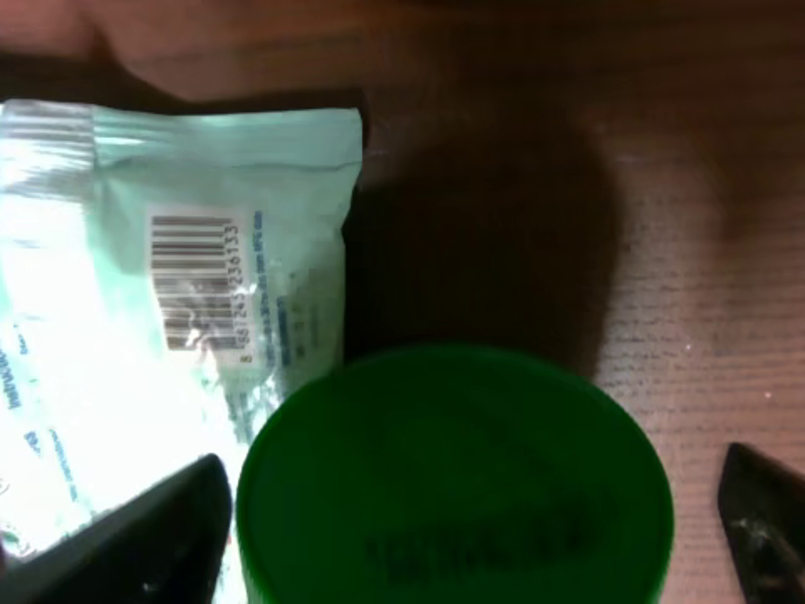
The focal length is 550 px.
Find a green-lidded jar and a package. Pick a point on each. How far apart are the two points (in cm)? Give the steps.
Green-lidded jar: pixel (453, 484), depth ≈ 7.6 cm
Package: pixel (140, 242), depth ≈ 8.6 cm
Difference across the image ≈ 6.1 cm
Depth difference = 8.6 − 7.6 = 1.0 cm
Distance = √(difference across the image² + depth difference²) = √(6.1² + 1.0²) = 6.2 cm
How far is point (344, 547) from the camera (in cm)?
6.9
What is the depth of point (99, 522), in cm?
7.0
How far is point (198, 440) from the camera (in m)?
0.103
